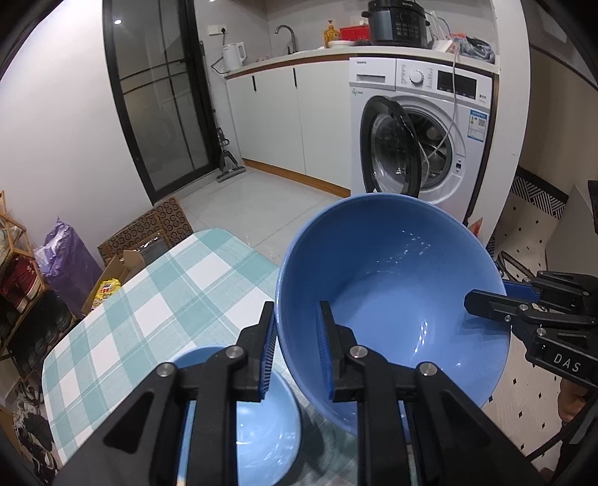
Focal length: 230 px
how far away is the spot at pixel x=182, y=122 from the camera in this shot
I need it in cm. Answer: Around 141.9 centimetres.
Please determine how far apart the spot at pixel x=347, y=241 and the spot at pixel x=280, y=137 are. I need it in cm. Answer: Around 149.7 centimetres.
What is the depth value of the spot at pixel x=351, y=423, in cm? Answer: Around 8.6 centimetres.
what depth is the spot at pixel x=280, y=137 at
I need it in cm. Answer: Around 145.6 centimetres.
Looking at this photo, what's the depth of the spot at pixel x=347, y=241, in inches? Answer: Around 6.9 inches.
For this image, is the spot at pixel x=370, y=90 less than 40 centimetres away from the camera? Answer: No.
